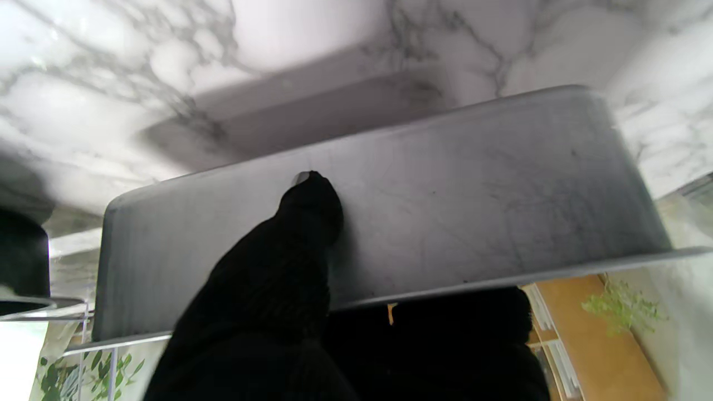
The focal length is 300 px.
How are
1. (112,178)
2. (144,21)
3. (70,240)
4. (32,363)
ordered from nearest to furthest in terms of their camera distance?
(144,21) → (112,178) → (70,240) → (32,363)

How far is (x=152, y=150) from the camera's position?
0.506ft

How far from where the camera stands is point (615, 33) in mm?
123

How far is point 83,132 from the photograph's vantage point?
0.440 feet

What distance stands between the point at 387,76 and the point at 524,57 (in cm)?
5.9

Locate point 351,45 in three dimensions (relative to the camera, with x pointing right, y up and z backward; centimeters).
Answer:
(0.0, 6.2, -11.2)

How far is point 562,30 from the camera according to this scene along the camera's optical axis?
4.64 inches

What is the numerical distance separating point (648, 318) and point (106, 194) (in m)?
0.967

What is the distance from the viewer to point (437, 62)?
125 mm

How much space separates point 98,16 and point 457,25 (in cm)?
11.6

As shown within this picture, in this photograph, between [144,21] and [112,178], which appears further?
[112,178]

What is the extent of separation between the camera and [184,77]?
0.375 ft

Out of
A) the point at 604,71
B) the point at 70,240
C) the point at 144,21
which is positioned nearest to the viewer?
the point at 144,21

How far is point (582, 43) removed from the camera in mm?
126

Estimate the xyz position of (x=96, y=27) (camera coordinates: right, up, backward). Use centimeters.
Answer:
(-7.8, 5.7, -9.2)

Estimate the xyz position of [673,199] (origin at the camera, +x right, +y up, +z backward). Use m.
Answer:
(0.754, 0.031, -0.695)

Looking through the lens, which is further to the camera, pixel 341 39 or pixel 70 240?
pixel 70 240

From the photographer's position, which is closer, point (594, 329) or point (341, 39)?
point (341, 39)

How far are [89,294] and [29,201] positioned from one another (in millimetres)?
408

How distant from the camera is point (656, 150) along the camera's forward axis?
9.86 inches

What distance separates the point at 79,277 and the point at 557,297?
2.902ft

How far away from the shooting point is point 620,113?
0.184 meters

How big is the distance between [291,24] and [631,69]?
16.4 cm
